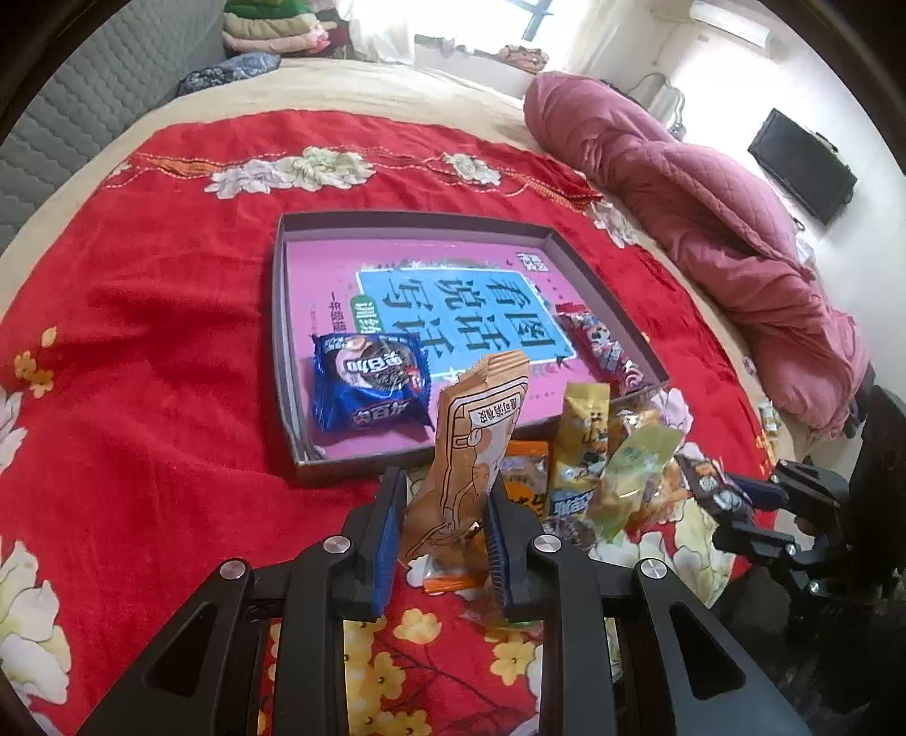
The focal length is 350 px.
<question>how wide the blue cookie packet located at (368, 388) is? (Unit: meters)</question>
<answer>It's about 0.068m across.</answer>
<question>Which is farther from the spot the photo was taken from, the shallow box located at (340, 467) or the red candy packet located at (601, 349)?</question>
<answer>The red candy packet, by depth.</answer>
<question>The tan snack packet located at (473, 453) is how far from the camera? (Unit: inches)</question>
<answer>Approximately 3.4in.</answer>
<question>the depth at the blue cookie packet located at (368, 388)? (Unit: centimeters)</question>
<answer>The camera is 18.3cm from the blue cookie packet located at (368, 388).</answer>
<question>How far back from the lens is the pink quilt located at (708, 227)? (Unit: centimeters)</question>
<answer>It's about 54.5cm away.</answer>
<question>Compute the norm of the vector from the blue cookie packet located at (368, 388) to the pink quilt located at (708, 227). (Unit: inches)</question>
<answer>Approximately 31.4in.</answer>
